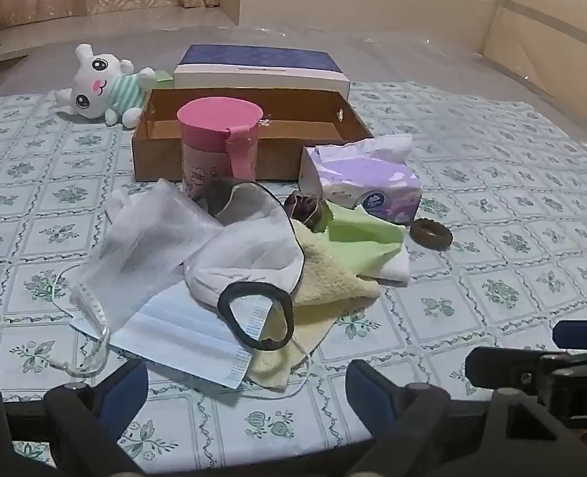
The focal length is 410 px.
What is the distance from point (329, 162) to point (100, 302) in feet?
1.024

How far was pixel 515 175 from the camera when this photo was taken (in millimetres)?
721

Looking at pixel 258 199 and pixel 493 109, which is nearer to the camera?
pixel 258 199

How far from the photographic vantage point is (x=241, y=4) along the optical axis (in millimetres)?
1437

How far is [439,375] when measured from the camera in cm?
35.7

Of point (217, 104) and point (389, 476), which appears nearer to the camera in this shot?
point (389, 476)

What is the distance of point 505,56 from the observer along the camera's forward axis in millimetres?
1671

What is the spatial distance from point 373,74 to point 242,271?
91.4 centimetres

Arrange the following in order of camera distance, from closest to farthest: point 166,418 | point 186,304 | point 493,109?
1. point 166,418
2. point 186,304
3. point 493,109

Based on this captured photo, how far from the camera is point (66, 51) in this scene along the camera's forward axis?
109.0cm

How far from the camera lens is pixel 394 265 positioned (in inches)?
17.01

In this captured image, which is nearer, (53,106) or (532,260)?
(532,260)

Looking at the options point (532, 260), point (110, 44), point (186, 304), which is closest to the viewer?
point (186, 304)

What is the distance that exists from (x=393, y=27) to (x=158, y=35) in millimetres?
1032

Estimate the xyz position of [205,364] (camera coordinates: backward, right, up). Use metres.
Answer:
(-0.318, -0.071, -0.103)

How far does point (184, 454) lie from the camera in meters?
0.272

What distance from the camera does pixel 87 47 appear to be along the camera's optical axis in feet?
2.110

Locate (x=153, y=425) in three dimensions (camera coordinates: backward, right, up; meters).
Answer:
(-0.284, -0.108, -0.147)

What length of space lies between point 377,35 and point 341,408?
1.644 m

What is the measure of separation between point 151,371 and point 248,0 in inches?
60.79

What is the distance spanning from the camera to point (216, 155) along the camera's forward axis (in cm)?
41.6

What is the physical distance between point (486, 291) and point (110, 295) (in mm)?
414

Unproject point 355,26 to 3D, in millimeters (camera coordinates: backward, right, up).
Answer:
(-1608, 292, 925)
